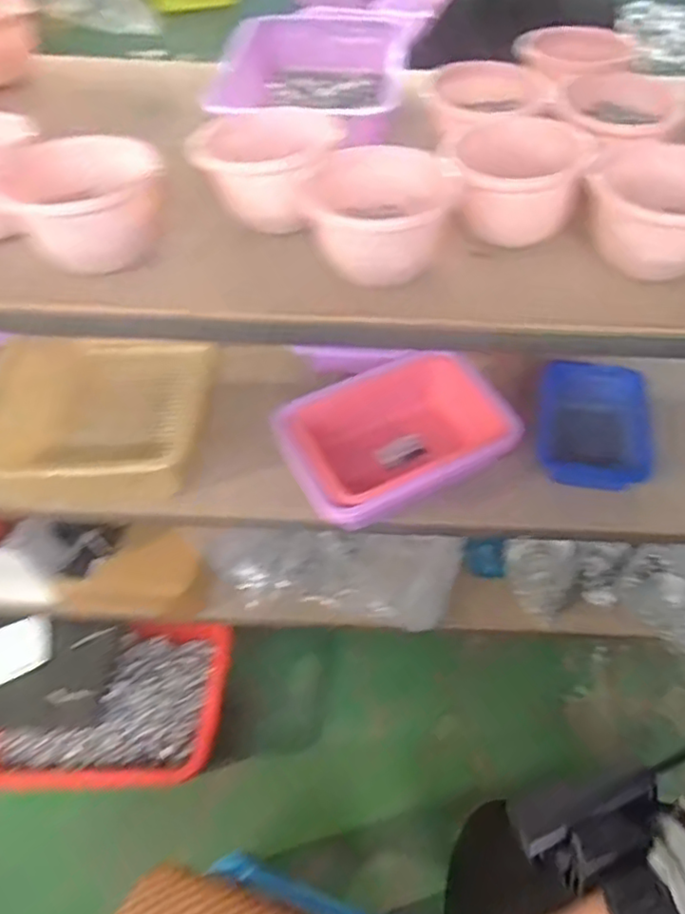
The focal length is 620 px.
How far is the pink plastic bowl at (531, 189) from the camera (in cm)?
66.7
